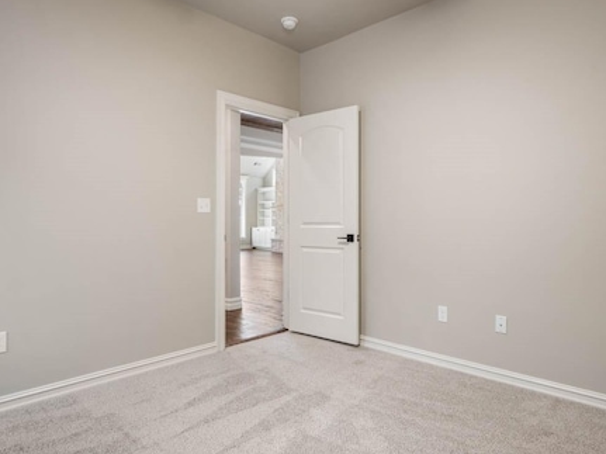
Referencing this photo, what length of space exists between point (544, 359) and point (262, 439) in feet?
6.18

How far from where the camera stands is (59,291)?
2528mm

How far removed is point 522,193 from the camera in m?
2.66

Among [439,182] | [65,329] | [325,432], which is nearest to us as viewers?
[325,432]

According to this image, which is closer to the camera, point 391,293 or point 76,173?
point 76,173

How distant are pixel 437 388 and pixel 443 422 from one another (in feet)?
1.50

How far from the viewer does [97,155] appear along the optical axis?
2682mm

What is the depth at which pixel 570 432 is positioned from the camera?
82.8 inches

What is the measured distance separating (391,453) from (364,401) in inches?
21.6

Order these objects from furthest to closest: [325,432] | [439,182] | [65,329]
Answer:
1. [439,182]
2. [65,329]
3. [325,432]

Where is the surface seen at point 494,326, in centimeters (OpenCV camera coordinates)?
(135, 70, 281)

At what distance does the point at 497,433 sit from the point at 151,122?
2968mm

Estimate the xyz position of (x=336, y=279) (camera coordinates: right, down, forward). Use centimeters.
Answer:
(31, 47, 359)

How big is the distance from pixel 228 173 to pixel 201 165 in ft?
4.65

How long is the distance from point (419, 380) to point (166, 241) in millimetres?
2116

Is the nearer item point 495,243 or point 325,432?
point 325,432

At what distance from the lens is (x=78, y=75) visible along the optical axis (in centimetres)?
258

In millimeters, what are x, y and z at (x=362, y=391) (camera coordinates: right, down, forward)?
(384, 1066, 2590)

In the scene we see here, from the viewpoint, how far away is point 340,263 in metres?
3.56

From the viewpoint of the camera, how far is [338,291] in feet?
11.7

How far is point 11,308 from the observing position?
7.70ft

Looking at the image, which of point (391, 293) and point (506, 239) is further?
point (391, 293)

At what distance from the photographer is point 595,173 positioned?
2376 millimetres
